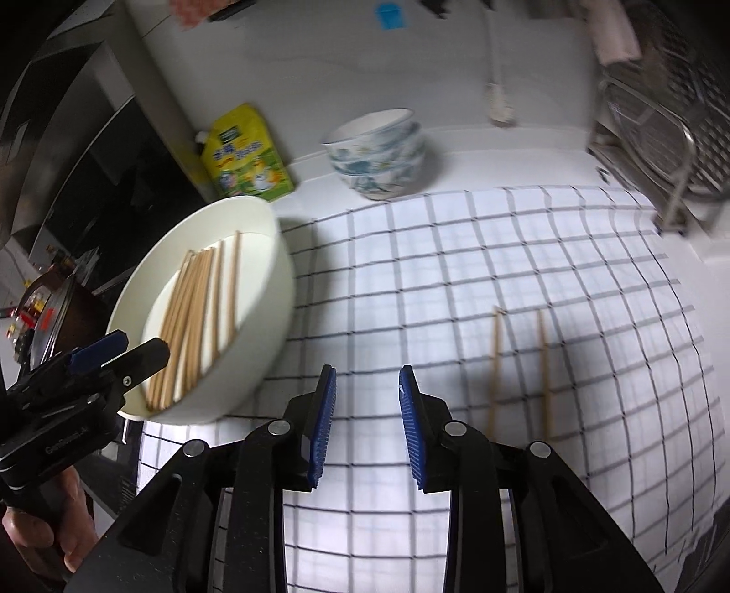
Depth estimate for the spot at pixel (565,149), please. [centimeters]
33.7 cm
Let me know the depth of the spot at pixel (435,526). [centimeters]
15.5 cm
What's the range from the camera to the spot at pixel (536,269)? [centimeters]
24.1 cm
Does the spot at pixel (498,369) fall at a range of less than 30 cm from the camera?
yep
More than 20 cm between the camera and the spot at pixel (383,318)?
yep
